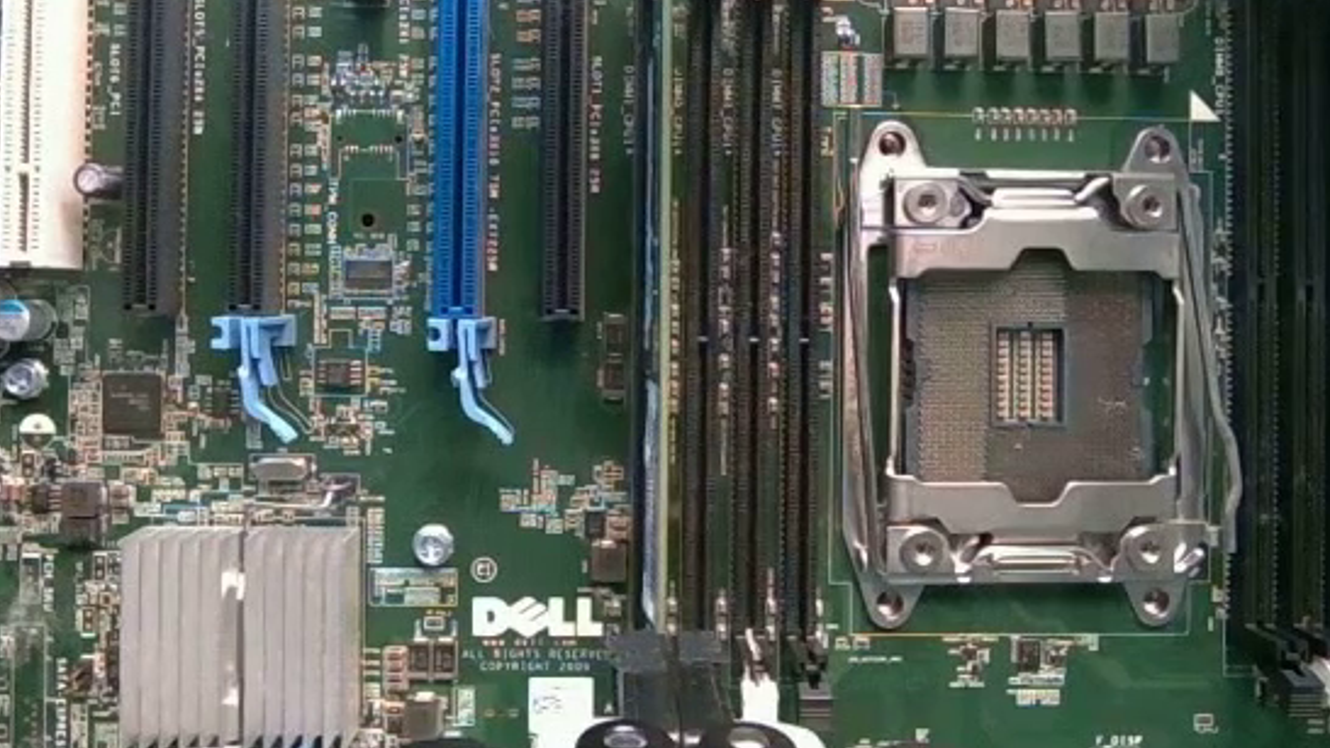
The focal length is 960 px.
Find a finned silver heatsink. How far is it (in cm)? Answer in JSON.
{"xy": [242, 622], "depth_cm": 19.0}
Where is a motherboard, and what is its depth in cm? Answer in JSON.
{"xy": [544, 193], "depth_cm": 19.4}
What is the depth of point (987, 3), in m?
0.200
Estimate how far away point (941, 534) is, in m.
0.194
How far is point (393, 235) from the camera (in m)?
0.197
